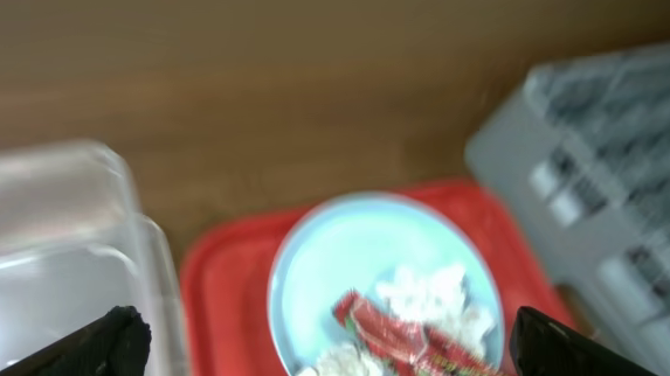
Prompt: Where along the depth axis is the spot at (x=132, y=280), counting from the camera? Tell me briefly.
Response: Depth: 27.6 cm.

Prompt: Does the camera see the spot at (x=329, y=301) at a greater distance than the spot at (x=430, y=75)? (yes/no)
Response: no

Prompt: Determine whether the spot at (x=451, y=127) is positioned at a distance of less than 80 cm from the camera. (yes/no)
Response: yes

Prompt: Let me know the depth of the spot at (x=394, y=71). Tell me briefly.
Response: Roughly 46.2 cm.

Prompt: how far the spot at (x=329, y=301) from the spot at (x=430, y=75)
Tell me briefly.
Response: Around 31.4 cm.

Prompt: Can you tell me which is farther away, the spot at (x=135, y=243) or the spot at (x=23, y=374)? Tell me briefly.
Response: The spot at (x=135, y=243), by depth.

